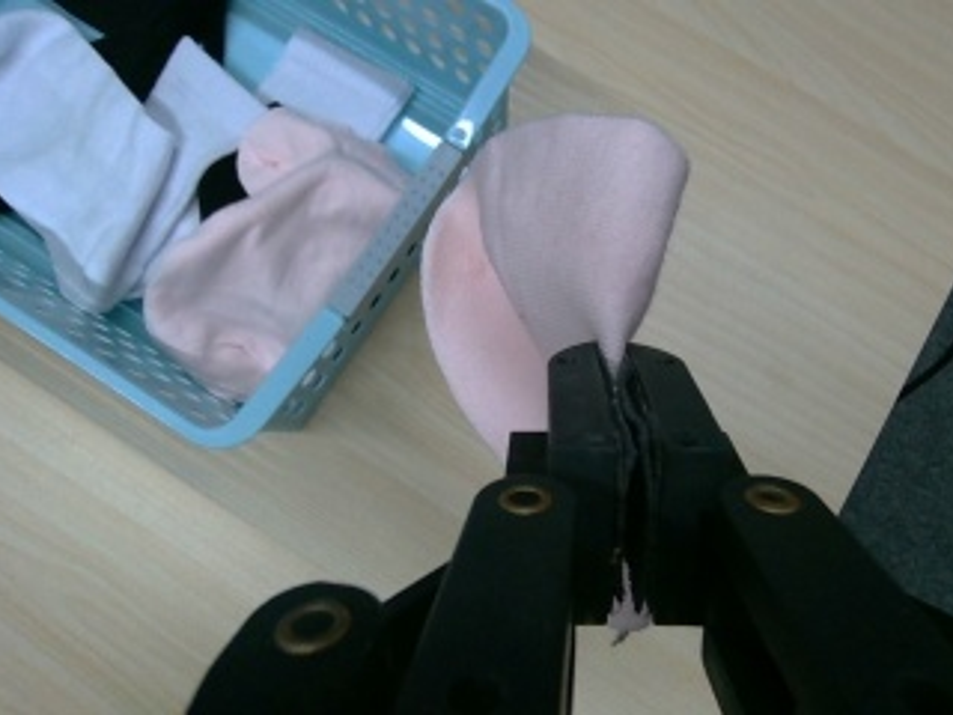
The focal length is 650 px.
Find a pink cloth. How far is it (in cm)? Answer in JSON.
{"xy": [239, 284], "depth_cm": 27.4}
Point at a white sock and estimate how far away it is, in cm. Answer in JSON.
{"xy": [61, 141], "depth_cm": 31.5}
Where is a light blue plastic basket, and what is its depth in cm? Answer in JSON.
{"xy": [451, 43], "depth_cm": 30.5}
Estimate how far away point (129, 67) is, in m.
0.328
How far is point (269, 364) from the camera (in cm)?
29.7
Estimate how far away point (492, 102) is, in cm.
25.7
